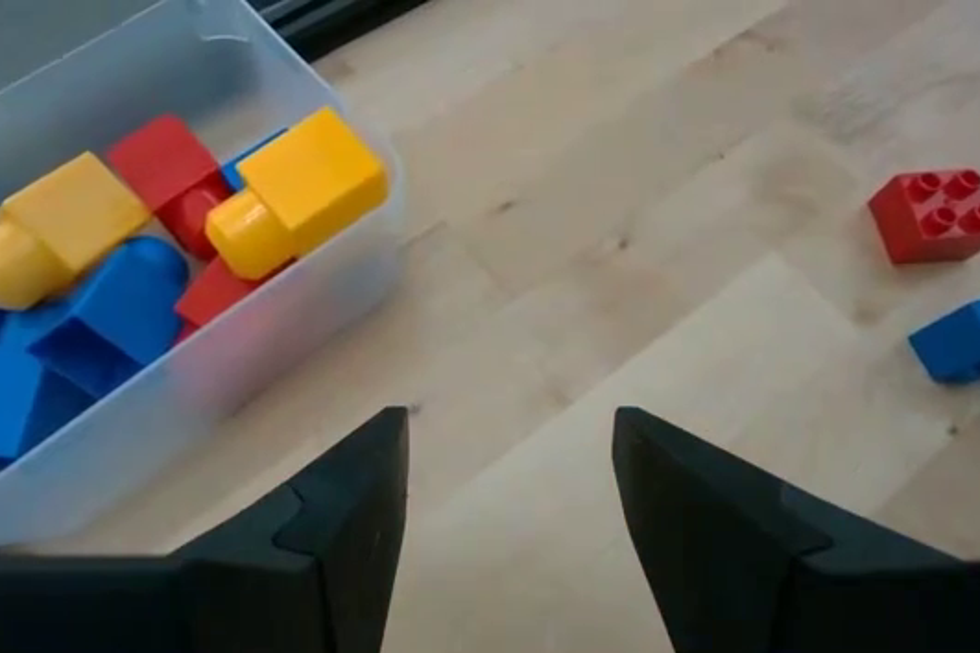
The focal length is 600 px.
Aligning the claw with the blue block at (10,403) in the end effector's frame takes 0.156 m to the left and 0.031 m down.
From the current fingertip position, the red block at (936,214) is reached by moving 0.175 m to the right, 0.022 m up and 0.133 m forward.
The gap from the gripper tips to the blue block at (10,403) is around 0.177 m.
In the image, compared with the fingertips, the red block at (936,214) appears higher.
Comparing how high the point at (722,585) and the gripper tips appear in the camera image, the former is lower.
